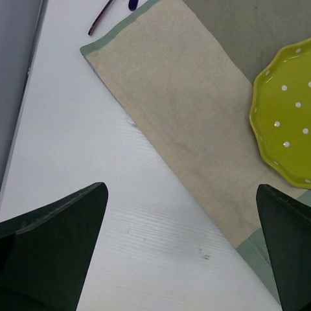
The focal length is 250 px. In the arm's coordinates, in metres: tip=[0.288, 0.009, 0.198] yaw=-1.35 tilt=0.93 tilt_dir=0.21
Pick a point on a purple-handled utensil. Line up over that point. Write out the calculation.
Purple-handled utensil: pixel (98, 19)
Spot straight below the gripper: (185, 180)
Offset right in the picture ≈ -0.118 m
Offset up in the picture ≈ 0.214 m
Picture right, in the arm's axes = (cos(yaw), sin(yaw)) = (cos(-1.35), sin(-1.35)) = (0.219, -0.976)
Picture up, in the arm's axes = (-sin(yaw), cos(yaw)) = (0.976, 0.219)
Move = offset right × picture right + offset up × picture up = -0.118 × (0.219, -0.976) + 0.214 × (0.976, 0.219) = (0.183, 0.162) m
Target = tip + move = (0.288, 0.009) + (0.183, 0.162) = (0.471, 0.171) m
Length of the move = √(0.183² + 0.162²) = 0.244 m
Lined up to begin with (within 0.02 m)? 0.244 ≥ 0.02, so no
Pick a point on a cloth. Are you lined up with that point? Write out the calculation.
Cloth: pixel (194, 124)
Spot straight below the gripper: (185, 180)
Offset right in the picture ≈ 0.011 m
Offset up in the picture ≈ 0.072 m
Picture right, in the arm's axes = (cos(yaw), sin(yaw)) = (cos(-1.35), sin(-1.35)) = (0.219, -0.976)
Picture up, in the arm's axes = (-sin(yaw), cos(yaw)) = (0.976, 0.219)
Move = offset right × picture right + offset up × picture up = 0.011 × (0.219, -0.976) + 0.072 × (0.976, 0.219) = (0.073, 0.005) m
Target = tip + move = (0.288, 0.009) + (0.073, 0.005) = (0.361, 0.014) m
Length of the move = √(0.073² + 0.005²) = 0.073 m
Lined up (within 0.02 m)? 0.073 ≥ 0.02, so no
